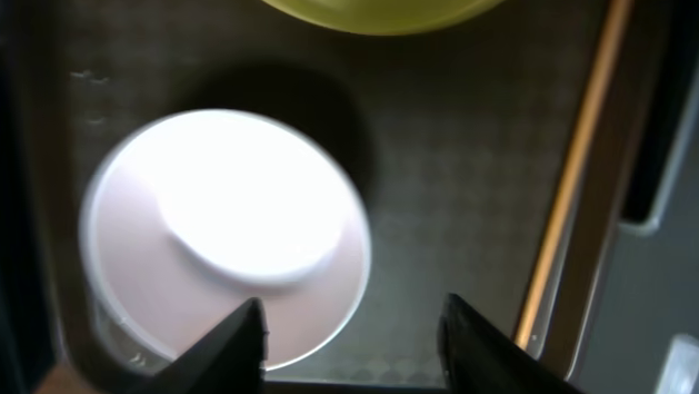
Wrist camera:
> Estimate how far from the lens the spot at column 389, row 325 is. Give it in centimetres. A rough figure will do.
22 cm
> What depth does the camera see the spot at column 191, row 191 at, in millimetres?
192 mm
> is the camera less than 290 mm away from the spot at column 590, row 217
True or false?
true
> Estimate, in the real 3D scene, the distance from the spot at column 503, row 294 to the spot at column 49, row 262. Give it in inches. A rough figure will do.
10 in
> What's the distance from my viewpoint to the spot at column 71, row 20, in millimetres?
173 mm
